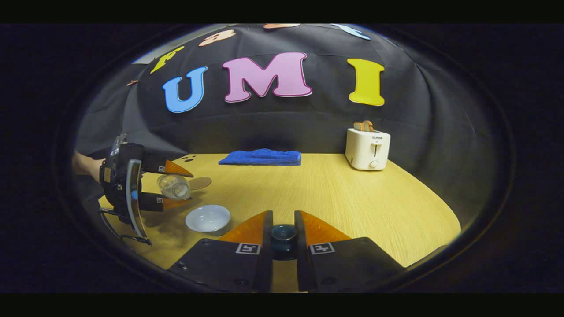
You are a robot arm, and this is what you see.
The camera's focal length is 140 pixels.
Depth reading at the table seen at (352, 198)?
31.4cm
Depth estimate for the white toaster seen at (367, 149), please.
41.7cm
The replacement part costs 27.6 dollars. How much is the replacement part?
The replacement part costs 27.6 dollars.
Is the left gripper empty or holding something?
Holding a clear object
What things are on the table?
White toaster, blue cloth, white bowl
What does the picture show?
A fisheye view of a wooden table with a toaster, a blue cloth and a white bowl, two grippers, and colourful letters on a black backdrop.
